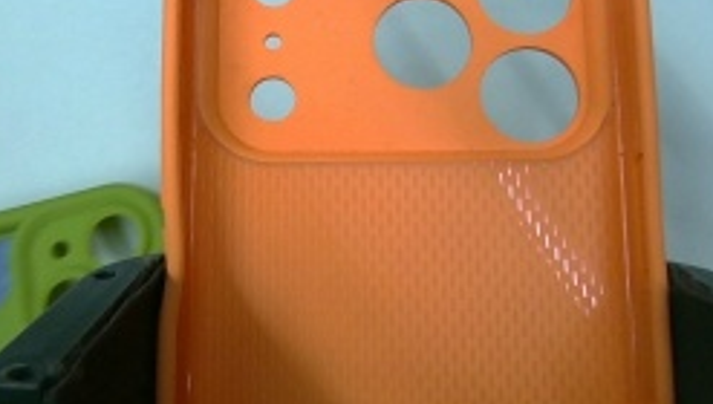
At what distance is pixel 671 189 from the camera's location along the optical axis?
159 millimetres

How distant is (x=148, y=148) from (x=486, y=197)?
10.9 centimetres

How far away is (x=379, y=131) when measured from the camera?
0.310 feet

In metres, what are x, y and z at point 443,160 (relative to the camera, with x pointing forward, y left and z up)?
(0.094, -0.013, 0.006)

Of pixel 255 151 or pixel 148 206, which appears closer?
pixel 255 151

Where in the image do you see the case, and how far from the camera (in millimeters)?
(414, 258), 91 millimeters

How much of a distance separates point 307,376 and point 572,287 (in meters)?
0.040

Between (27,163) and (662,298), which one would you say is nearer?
(662,298)

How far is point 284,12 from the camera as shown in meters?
0.095

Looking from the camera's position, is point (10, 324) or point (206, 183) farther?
point (10, 324)

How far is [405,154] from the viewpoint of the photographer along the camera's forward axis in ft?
0.308

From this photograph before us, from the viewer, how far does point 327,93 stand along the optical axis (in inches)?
3.73

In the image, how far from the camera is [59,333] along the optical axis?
6.7 centimetres

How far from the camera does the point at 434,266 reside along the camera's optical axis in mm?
91

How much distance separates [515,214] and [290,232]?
0.108ft

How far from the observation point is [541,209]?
0.092 metres

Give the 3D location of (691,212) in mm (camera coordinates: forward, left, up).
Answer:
(157, -83, -3)

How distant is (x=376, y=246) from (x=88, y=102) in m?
0.120
